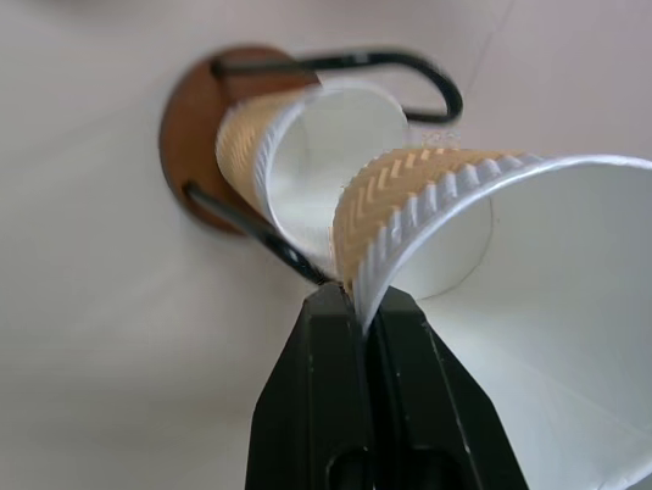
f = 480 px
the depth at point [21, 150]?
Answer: 223 millimetres
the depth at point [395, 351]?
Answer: 69 millimetres
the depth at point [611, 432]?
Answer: 100 millimetres
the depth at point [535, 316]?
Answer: 127 millimetres
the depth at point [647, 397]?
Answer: 99 millimetres
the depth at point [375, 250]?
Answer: 82 millimetres
